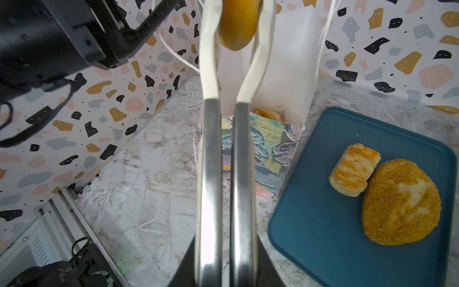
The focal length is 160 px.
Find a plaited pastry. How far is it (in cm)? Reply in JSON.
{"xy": [353, 169], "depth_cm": 32.6}
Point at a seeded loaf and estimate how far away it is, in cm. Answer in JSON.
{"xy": [400, 201], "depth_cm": 28.0}
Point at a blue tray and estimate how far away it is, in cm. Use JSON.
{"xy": [322, 236], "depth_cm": 32.2}
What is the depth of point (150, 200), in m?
0.424
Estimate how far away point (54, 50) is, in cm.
12.0
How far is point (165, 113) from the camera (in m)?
0.562
